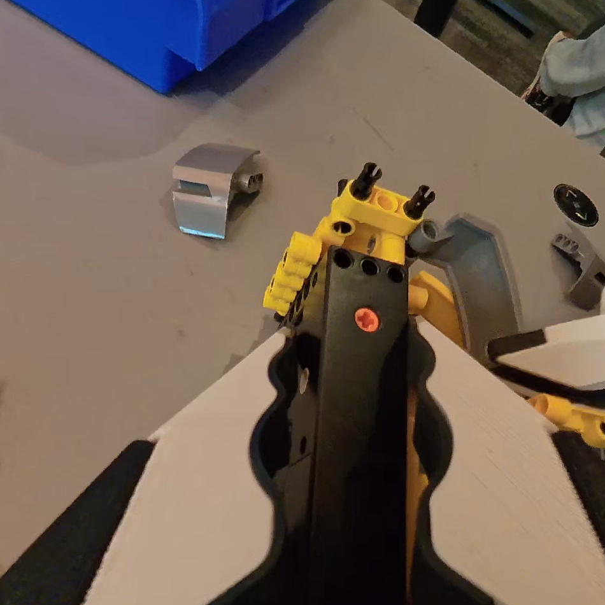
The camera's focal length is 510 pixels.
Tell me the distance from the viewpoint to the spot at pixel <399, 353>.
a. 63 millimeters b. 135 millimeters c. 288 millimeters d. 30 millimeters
b
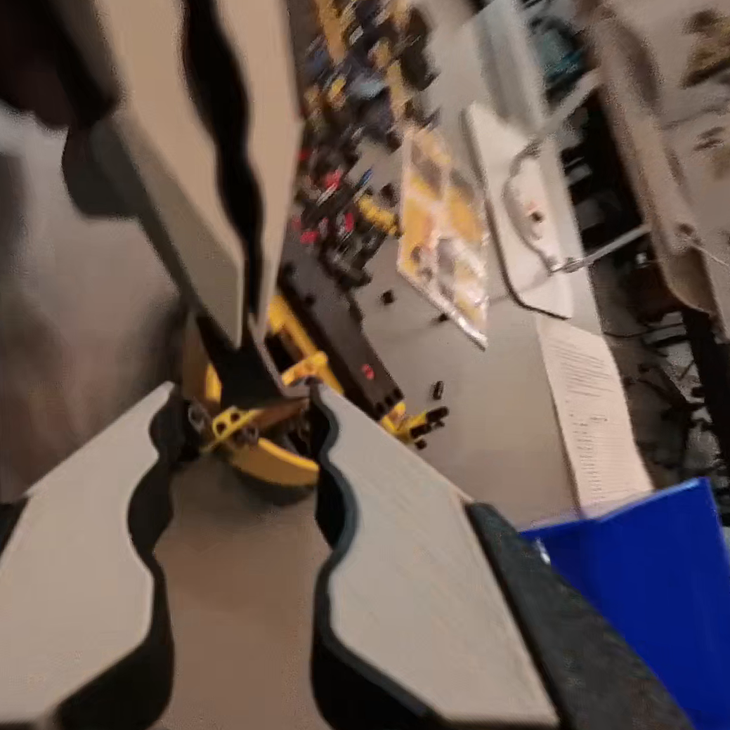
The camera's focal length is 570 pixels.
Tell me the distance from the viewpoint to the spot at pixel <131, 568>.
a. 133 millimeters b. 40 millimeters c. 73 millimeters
c
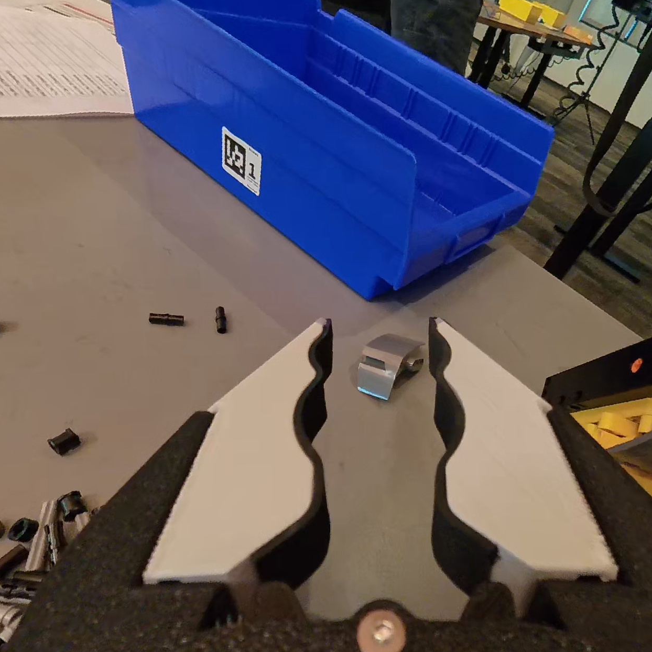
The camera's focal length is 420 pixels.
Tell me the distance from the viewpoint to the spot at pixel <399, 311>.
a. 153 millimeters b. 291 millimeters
b
